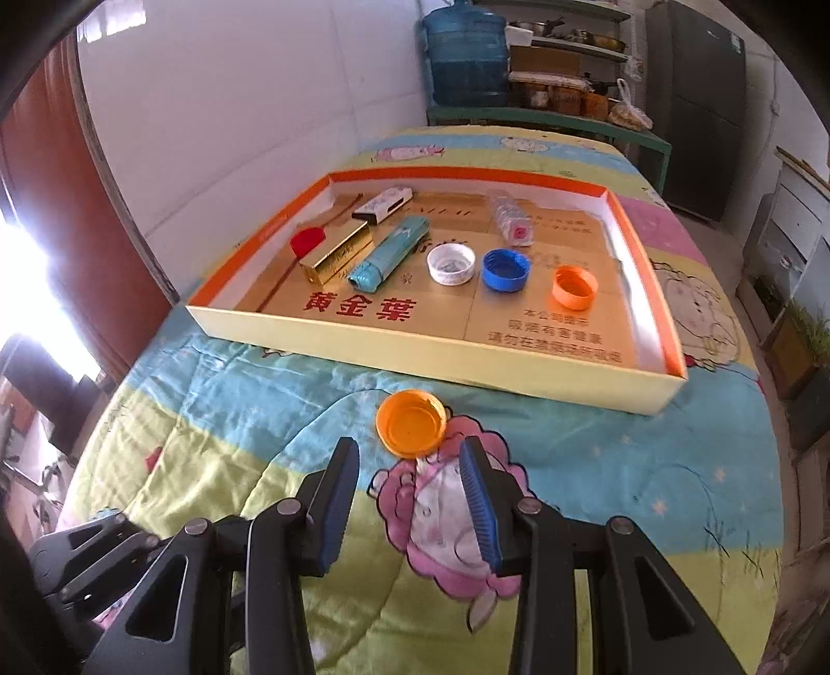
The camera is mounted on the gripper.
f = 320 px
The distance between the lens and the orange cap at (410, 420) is 14 cm.
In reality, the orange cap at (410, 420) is 3 cm wide.
